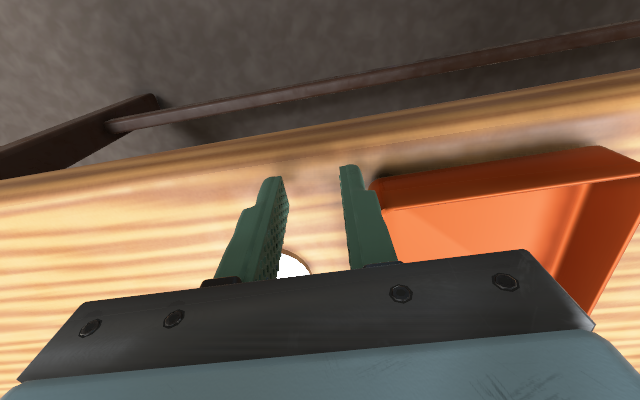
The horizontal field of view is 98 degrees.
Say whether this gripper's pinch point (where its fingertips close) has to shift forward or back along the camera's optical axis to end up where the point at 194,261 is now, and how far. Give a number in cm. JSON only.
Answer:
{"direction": "forward", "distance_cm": 4.8}

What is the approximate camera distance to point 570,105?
0.147 m

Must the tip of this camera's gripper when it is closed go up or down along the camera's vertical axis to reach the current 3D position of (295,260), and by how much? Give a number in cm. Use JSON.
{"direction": "down", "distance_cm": 4.9}

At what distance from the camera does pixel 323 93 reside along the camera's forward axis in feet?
1.987

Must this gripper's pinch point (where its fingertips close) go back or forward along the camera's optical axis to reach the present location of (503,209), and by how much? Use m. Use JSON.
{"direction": "forward", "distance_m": 0.019}

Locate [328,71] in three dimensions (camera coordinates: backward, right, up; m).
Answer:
(-0.820, 0.025, 0.379)

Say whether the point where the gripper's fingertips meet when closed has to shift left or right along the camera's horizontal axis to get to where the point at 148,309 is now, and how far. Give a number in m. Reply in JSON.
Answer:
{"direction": "left", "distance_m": 0.037}

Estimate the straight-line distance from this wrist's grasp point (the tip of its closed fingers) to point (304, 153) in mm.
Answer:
21

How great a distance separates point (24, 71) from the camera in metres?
0.823

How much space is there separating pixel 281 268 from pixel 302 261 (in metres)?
0.015

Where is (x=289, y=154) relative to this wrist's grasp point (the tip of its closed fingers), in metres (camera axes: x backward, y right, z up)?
(-0.008, -0.014, 0.019)

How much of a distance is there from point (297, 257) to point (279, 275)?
0.019 metres

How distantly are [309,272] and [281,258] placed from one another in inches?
0.97

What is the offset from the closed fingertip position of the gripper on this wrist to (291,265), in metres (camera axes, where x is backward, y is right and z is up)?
(-0.040, -0.016, -0.053)

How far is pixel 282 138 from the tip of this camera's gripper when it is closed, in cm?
4.1

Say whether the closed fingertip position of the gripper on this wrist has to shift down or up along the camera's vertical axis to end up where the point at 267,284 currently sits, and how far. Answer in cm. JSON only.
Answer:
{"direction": "down", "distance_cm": 2.8}

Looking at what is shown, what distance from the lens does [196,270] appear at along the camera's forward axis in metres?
0.205

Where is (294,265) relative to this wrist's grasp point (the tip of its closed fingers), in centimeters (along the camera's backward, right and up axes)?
(-4.1, -1.4, -5.3)

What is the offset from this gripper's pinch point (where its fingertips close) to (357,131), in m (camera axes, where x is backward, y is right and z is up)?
(-0.009, 0.025, 0.032)

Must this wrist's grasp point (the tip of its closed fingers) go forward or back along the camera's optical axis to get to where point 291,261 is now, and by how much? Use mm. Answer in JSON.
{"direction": "forward", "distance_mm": 39}
